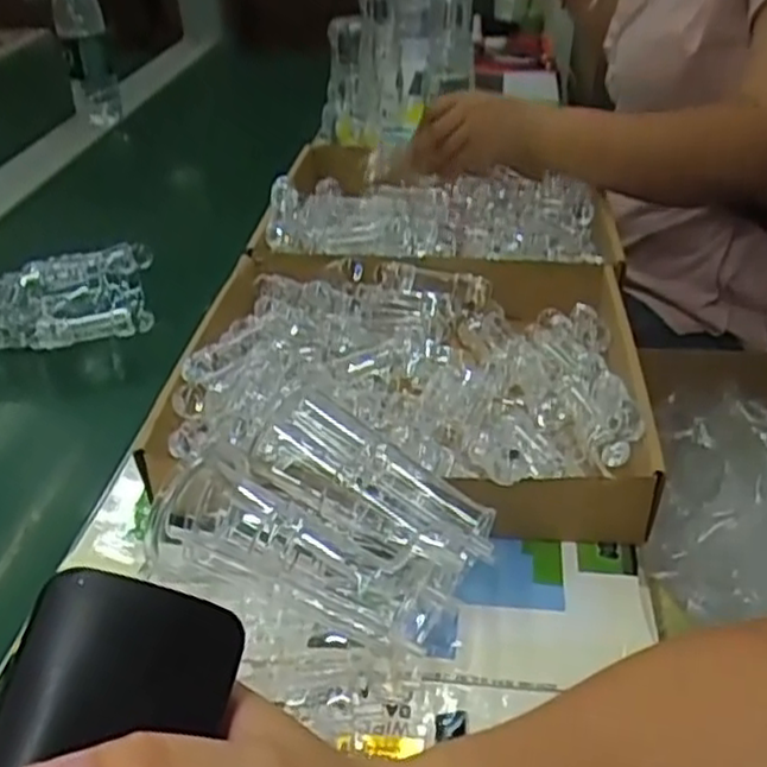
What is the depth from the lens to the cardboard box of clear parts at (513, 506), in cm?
60.4
